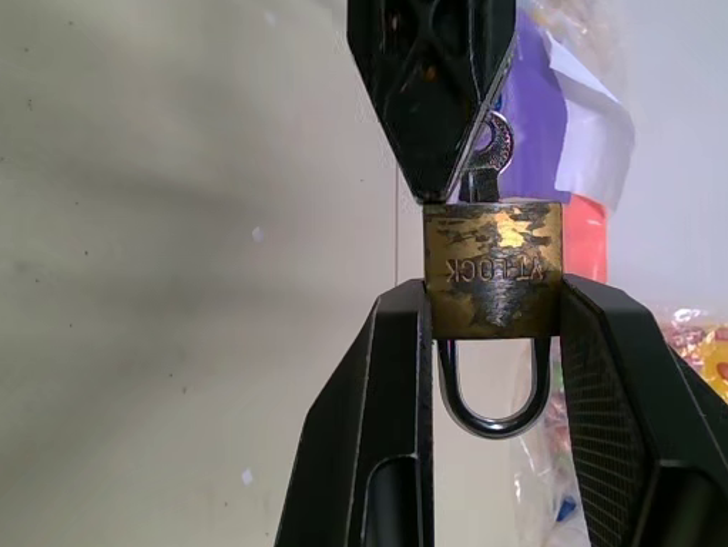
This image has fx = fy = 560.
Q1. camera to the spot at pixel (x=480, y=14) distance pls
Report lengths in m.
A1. 0.086m

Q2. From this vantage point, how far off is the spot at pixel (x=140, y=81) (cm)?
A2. 18.5cm

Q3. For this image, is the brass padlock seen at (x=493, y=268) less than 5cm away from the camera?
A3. no

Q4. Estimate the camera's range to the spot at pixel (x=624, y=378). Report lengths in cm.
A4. 6.5cm

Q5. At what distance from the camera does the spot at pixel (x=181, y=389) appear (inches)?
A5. 7.5in

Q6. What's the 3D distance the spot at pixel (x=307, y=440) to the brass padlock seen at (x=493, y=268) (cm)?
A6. 4.5cm

